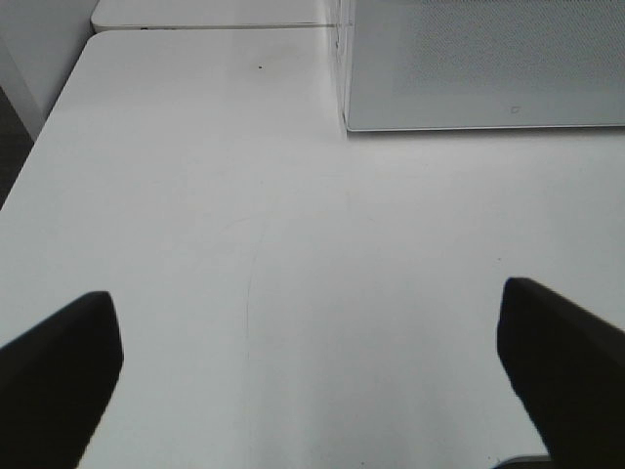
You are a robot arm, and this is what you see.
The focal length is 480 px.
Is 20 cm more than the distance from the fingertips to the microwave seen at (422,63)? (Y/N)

N

